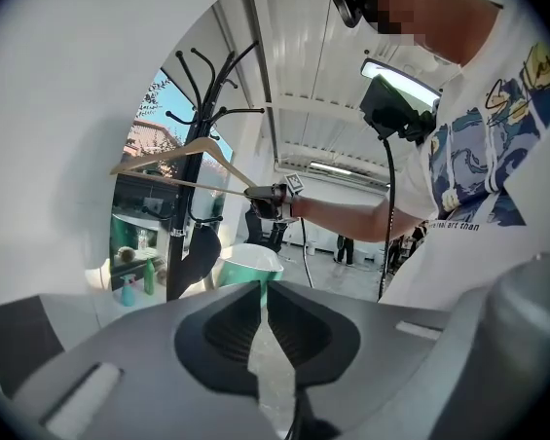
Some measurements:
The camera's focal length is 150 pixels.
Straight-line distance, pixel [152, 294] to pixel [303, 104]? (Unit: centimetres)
274.4 cm
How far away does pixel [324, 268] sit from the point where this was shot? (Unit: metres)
3.382 m
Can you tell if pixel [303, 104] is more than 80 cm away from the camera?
Yes
